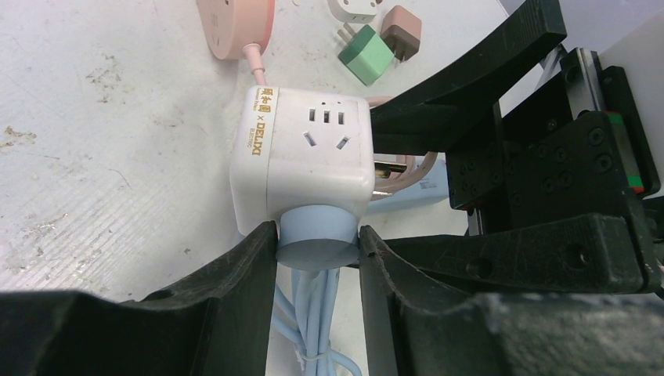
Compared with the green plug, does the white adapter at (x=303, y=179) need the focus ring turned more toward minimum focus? yes
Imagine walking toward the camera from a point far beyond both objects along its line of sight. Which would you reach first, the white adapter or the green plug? the green plug
